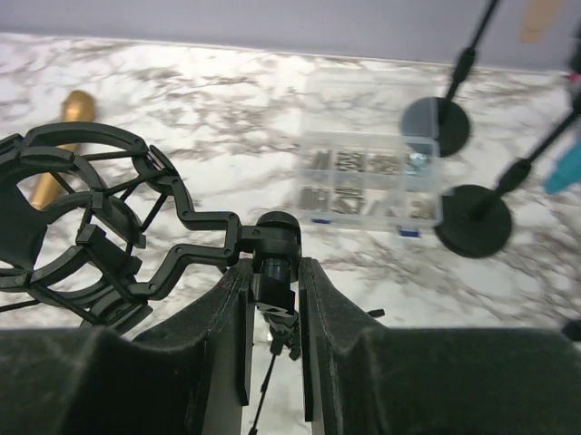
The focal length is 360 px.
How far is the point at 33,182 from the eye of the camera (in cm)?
58.1

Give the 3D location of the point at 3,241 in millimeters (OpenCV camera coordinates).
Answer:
(-118, 9, 143)

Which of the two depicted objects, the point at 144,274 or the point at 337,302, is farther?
the point at 144,274

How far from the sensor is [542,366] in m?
0.03

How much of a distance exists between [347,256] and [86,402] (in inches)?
18.62

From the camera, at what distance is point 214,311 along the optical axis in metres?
0.09

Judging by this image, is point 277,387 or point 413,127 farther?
point 413,127

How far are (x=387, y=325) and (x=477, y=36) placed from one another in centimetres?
36.6

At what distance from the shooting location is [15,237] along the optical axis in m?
0.14

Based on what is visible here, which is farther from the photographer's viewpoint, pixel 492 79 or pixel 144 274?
pixel 492 79

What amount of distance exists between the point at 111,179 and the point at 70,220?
8.7 cm

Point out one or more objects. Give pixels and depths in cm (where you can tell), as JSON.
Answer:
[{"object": "stand", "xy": [274, 272], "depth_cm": 14.0}, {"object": "empty shock mount", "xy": [82, 217]}]

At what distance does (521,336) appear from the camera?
33 millimetres

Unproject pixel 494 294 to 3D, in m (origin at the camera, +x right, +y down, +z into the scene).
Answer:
(0.264, 0.099, 0.464)

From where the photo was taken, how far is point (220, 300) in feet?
0.32

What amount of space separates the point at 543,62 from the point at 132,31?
0.75 metres

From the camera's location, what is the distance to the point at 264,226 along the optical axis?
150mm

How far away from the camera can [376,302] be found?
471 millimetres
